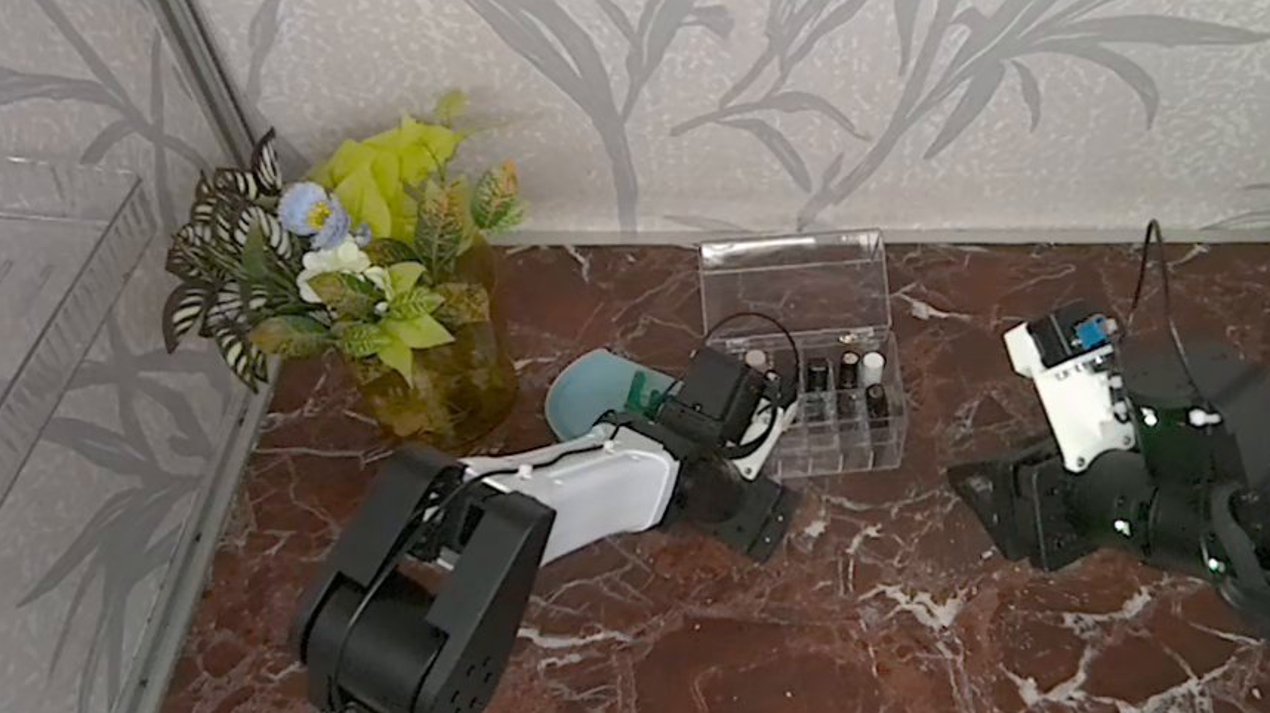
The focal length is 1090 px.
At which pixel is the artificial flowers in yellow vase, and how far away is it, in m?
(375, 258), 0.898 m
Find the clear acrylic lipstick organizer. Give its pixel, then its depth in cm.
(822, 298), 118.3 cm
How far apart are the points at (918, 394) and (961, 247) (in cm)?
21.1
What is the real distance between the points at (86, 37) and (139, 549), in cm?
45.3
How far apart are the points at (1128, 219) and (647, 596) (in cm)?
71.3
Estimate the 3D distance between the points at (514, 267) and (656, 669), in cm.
50.3
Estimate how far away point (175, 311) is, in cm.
89.5
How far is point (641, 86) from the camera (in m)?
1.121
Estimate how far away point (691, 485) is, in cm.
75.0
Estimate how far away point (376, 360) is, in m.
0.894
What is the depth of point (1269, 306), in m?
1.178
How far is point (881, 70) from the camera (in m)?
1.114
